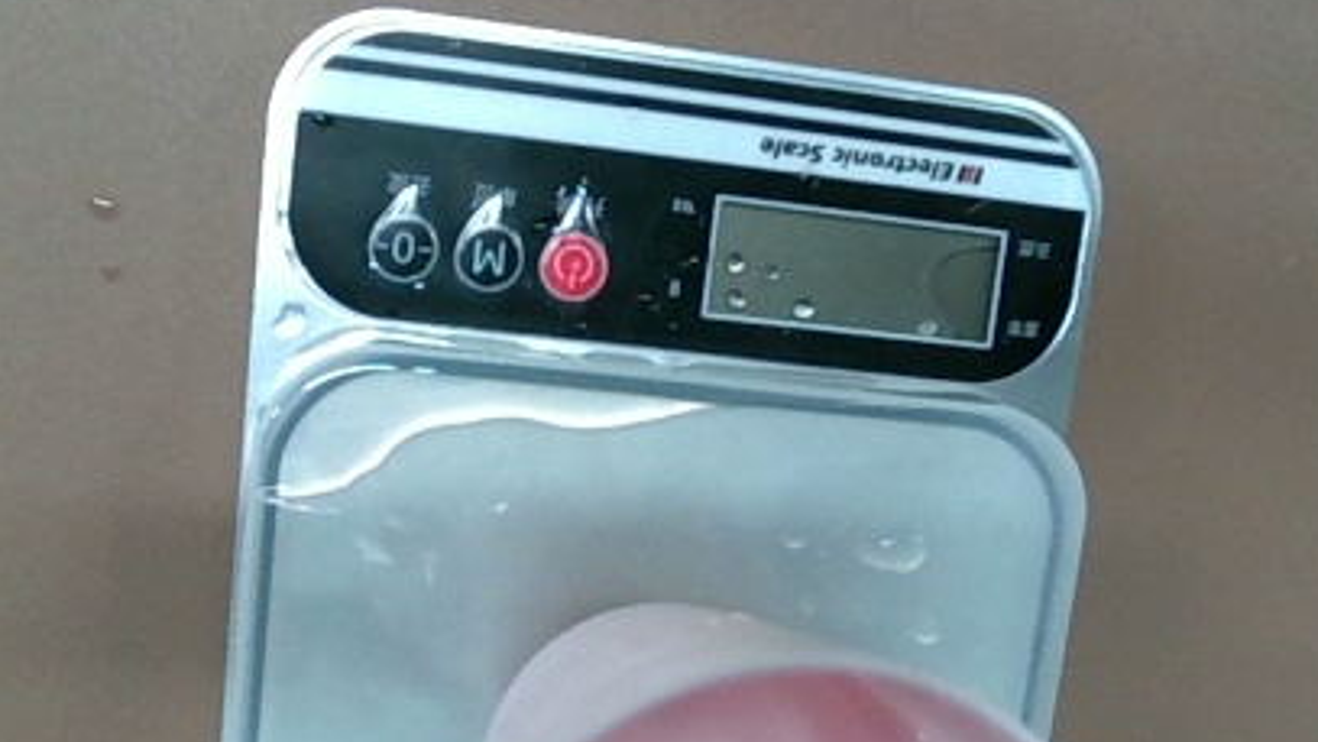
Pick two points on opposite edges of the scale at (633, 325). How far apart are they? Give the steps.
True size ~ 14.7 cm
Edges: (242, 497), (1076, 558)
Apparent size = sqrt((1076 - 242)**2 + (558 - 497)**2) = 836 px
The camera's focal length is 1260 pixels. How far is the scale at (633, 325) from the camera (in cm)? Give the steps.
Distance = focal length * true size / apparent size = 1260 * 14.7 / 836 = 22.2 cm
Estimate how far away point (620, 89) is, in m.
0.209
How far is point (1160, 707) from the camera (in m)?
0.263
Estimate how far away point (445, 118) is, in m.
0.209
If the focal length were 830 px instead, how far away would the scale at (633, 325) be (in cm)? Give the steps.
Distance = focal length * true size / apparent size = 830 * 14.7 / 836 = 14.6 cm
